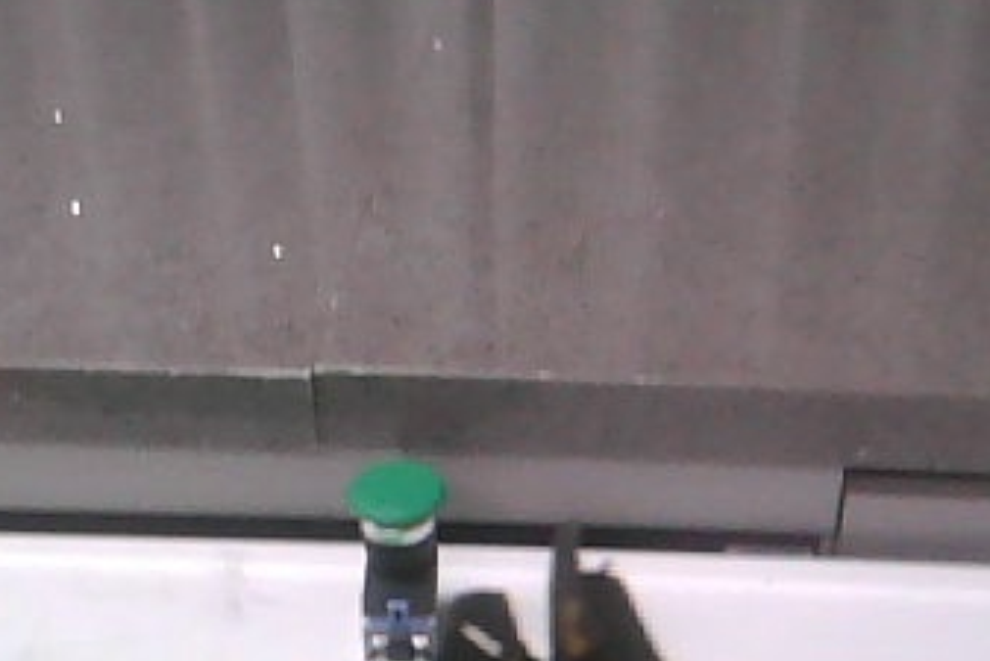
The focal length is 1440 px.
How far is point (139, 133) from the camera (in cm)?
82.4
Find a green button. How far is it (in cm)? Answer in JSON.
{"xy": [398, 495], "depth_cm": 56.1}
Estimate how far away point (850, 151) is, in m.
0.820
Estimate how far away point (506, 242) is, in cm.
71.1
